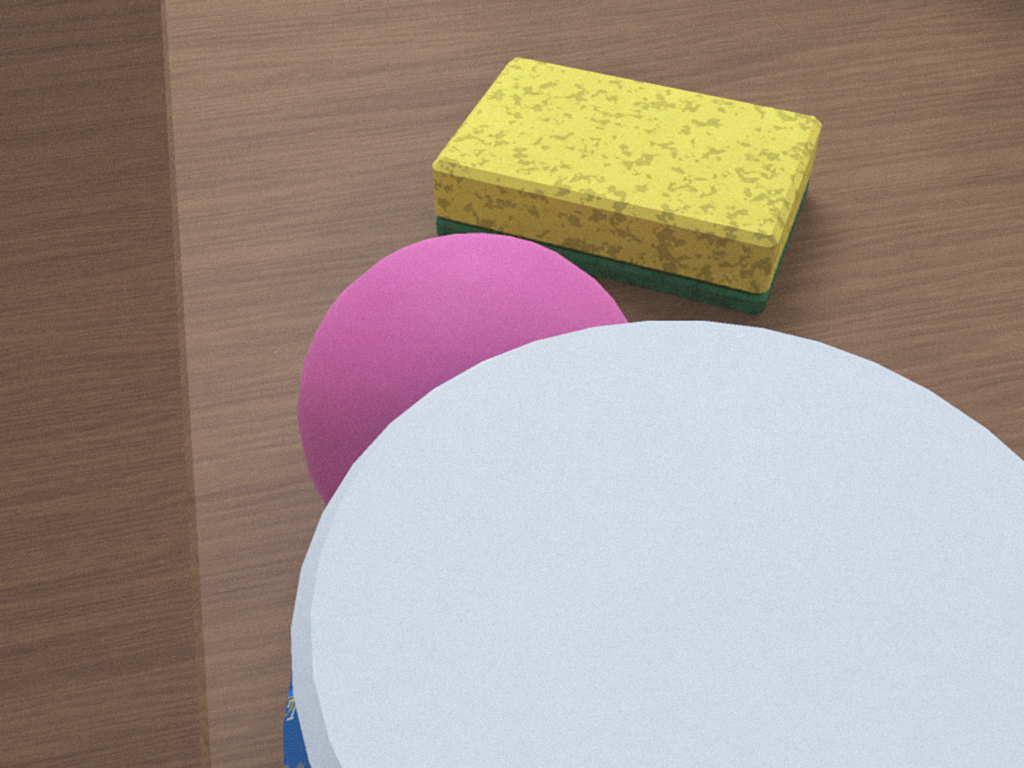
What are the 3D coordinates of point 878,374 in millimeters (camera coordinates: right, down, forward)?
(39, -1, 125)

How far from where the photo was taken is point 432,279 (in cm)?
19.9

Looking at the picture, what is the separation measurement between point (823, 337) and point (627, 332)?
0.548 ft

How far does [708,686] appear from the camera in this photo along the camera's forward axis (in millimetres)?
99

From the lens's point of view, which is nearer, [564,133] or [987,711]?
[987,711]

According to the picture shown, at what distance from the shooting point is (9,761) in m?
0.94

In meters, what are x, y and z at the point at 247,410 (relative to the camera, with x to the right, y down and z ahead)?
(-0.061, 0.006, 0.269)

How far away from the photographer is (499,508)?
0.11m

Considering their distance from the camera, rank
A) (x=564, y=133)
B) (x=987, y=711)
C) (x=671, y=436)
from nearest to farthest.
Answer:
(x=987, y=711) → (x=671, y=436) → (x=564, y=133)

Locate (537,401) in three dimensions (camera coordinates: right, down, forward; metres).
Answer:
(0.003, 0.002, 0.123)

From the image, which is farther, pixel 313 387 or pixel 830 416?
pixel 313 387

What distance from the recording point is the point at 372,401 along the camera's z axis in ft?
0.64

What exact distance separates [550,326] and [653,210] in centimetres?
9.5

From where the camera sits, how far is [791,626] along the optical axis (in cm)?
10.4

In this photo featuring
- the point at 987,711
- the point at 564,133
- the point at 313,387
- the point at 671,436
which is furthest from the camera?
the point at 564,133

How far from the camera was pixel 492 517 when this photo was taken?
112 mm

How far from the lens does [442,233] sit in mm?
310

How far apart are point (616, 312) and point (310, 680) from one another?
0.404 feet

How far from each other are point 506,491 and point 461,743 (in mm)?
27

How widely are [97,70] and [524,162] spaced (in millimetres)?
1565

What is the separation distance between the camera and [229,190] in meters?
0.33

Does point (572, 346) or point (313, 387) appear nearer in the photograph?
point (572, 346)

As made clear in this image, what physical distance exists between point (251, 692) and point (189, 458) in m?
0.06
